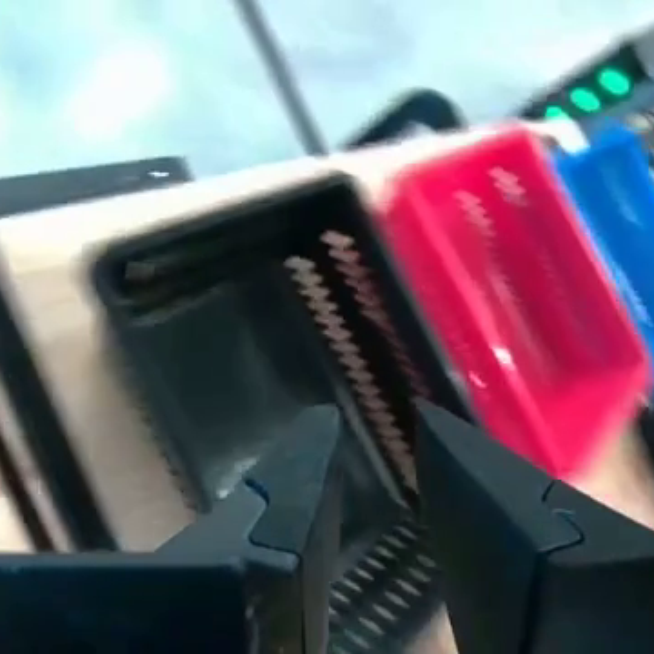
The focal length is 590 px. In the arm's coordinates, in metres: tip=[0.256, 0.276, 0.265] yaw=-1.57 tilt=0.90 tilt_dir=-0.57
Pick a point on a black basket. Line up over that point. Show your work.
Black basket: at (240, 346)
Spot straight below the gripper: (155, 496)
Error right in the picture ≈ 0.027 m
Error up in the picture ≈ 0.062 m
Picture right, in the arm's axes = (cos(yaw), sin(yaw)) = (cos(-1.57), sin(-1.57)) = (0.001, -1.000)
Picture up, in the arm's axes = (-sin(yaw), cos(yaw)) = (1.000, 0.001)
Move = error right * picture right + error up * picture up = 0.027 * (0.001, -1.000) + 0.062 * (1.000, 0.001) = (0.062, -0.027) m
Target = tip + move = (0.256, 0.276) + (0.062, -0.027) = (0.318, 0.249) m
Distance to move = sqrt(0.062^2 + (-0.027)^2) = 0.068 m
Already lined up (within 0.02 m)? 0.068 >= 0.02, so no
